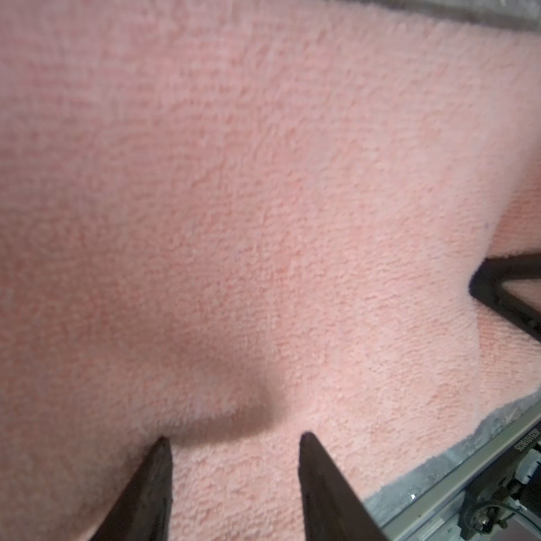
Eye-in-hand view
- fingertip line-up move for the pink towel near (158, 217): Left: 1.7 cm / up: 6.7 cm.
- the pink towel forward offset from the jaw tips along the gripper's axis: 1.0 cm.
